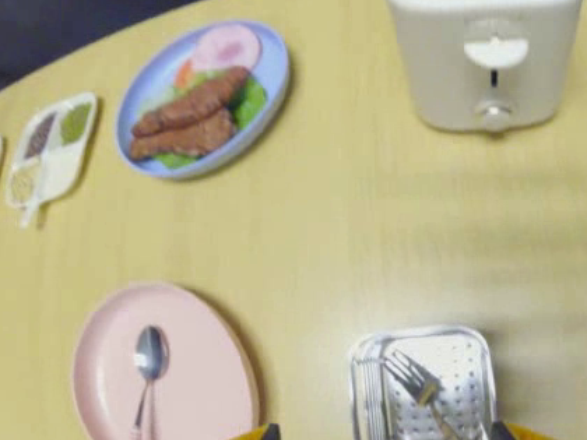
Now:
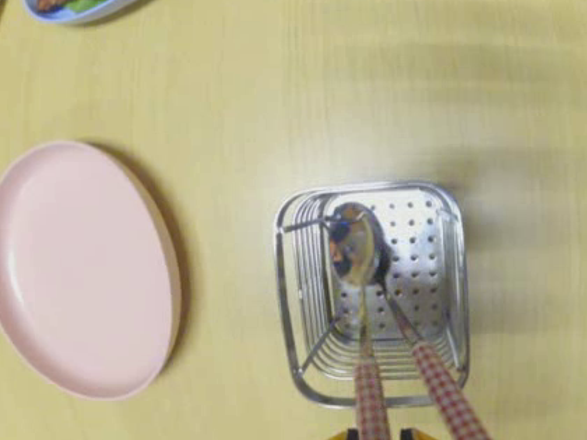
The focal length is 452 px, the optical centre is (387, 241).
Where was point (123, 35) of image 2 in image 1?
[210, 194]
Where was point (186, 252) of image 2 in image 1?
[265, 384]
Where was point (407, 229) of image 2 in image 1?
[452, 367]
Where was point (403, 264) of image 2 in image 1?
[448, 394]
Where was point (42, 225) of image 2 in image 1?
[132, 349]
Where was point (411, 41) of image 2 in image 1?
[450, 209]
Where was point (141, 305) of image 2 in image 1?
[221, 424]
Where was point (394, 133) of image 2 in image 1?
[439, 290]
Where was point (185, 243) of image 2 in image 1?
[265, 378]
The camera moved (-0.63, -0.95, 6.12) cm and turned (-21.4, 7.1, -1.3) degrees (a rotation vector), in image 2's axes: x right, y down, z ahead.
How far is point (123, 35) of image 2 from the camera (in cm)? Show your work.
In image 1: (210, 194)
Lens distortion: too large to triangulate
Estimated depth ≈ 26.7 cm
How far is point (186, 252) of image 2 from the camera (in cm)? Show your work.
In image 1: (265, 384)
Lens distortion: too large to triangulate
Estimated depth ≈ 28.2 cm
